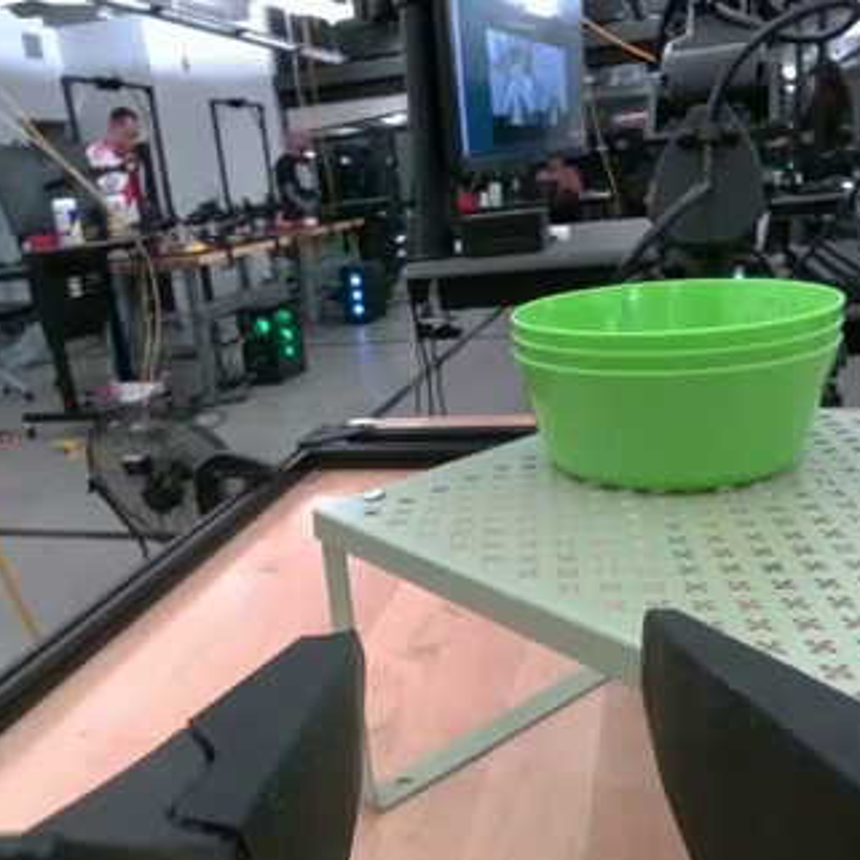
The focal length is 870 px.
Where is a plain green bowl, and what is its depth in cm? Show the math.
Location: (649, 430)
Endpoints: (540, 428), (813, 414)
Size in pixels = sqrt((813 - 540)^2 + (428 - 414)^2) = 273 px
Actual size ≈ 9.3 cm
Depth = focal length * actual size / size in pixels = 870 * 9.3 / 273 = 29.6 cm
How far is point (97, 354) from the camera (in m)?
4.447
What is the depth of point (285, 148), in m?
5.325
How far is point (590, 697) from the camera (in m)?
0.418
